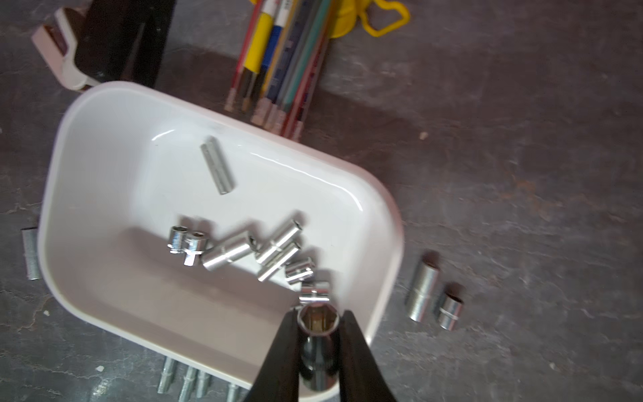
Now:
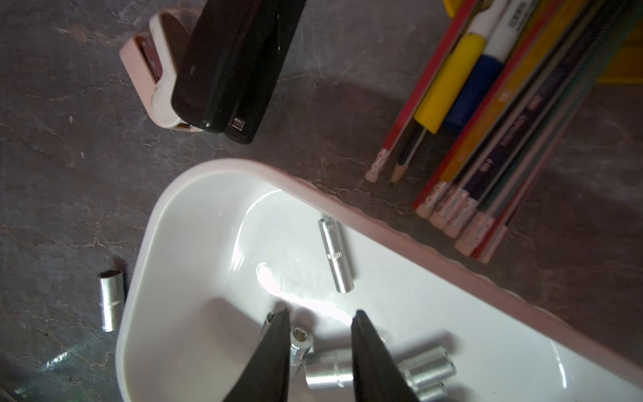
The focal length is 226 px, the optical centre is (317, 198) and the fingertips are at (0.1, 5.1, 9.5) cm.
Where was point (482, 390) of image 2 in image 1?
[325, 246]
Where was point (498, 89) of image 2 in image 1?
[279, 41]
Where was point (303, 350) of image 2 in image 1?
[199, 242]
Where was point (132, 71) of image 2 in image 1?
[44, 49]
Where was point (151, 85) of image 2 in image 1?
[59, 58]
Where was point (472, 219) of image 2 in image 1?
[275, 115]
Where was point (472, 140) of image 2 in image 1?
[271, 71]
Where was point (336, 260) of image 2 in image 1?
[215, 171]
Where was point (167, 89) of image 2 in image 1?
[73, 59]
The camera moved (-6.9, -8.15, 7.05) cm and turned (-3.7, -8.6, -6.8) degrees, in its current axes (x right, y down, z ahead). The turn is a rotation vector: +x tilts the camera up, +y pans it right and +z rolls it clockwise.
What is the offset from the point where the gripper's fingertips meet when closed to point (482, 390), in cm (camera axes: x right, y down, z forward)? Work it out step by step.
Same point in image 1: (325, 246)
Lens distortion: small
With the camera's turn undone = (325, 246) rotated by (3.7, 8.6, 6.8) degrees = (354, 234)
Shift in y = 234 - 390 = -156 px
Pixels from centre = 234 - 198 = 36 px
Depth = (focal length · move down - pixels from centre · move ahead) / shift = (226 · (-8.15) - 36 · 7.05) / (-156) = (-1841.9 - 253.8) / (-156) = -2095.7 / (-156) = 13.4 cm
Right of the camera ≈ 9.8 cm
Down from the camera ≈ 10.7 cm
Offset = (right, down, depth) - fingertips = (9.8, 10.7, 13.4) - (0.1, 5.1, 9.5) = (9.7, 5.6, 3.9) cm
Between the fingers? no
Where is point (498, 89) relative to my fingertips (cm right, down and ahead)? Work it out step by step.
Same point in image 1: (279, 41)
Lens distortion: small
With the camera's turn undone = (279, 41) rotated by (3.7, 8.6, 6.8) degrees = (333, 18)
Shift in x = 333 - 498 = -165 px
Pixels from centre = 333 - 317 = 16 px
Depth = (focal length · move right - pixels from centre · move ahead) / shift = (226 · (-6.9) - 16 · 7.05) / (-165) = (-1559.4 - 112.8) / (-165) = -1672.2 / (-165) = 10.1 cm
Right of the camera ≈ 8.1 cm
Down from the camera ≈ -4.5 cm
Offset = (right, down, depth) - fingertips = (8.1, -4.5, 10.1) - (0.1, 5.1, 9.5) = (8.0, -9.6, 0.6) cm
Between the fingers? no
